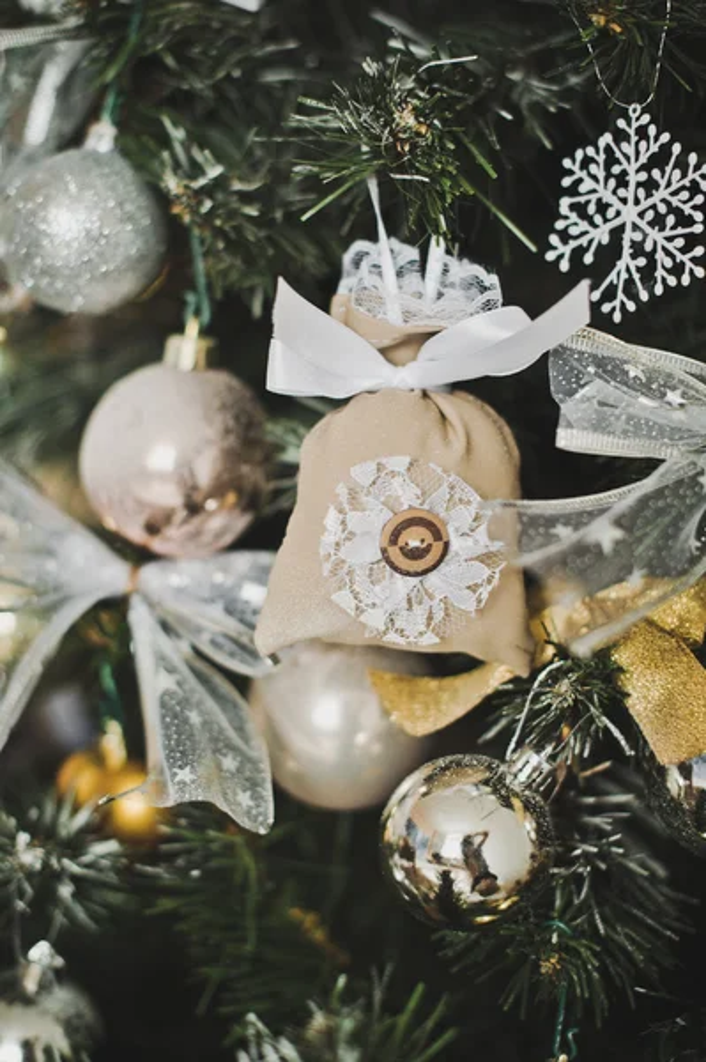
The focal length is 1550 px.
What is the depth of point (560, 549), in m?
0.465
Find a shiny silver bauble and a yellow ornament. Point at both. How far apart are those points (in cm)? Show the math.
Shiny silver bauble: pixel (335, 724), depth ≈ 53.4 cm
Yellow ornament: pixel (112, 783), depth ≈ 60.8 cm
Gap across the image ≈ 9.4 cm
Depth gap = 60.8 − 53.4 = 7.4 cm
Straight-line distance = √(gap across the image² + depth gap²) = √(9.4² + 7.4²) = 12.0 cm
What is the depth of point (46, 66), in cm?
56.3
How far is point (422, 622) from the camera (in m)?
0.463
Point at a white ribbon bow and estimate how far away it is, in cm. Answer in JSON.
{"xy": [437, 360], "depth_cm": 47.0}
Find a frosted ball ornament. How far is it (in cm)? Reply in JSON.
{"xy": [176, 454], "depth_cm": 51.9}
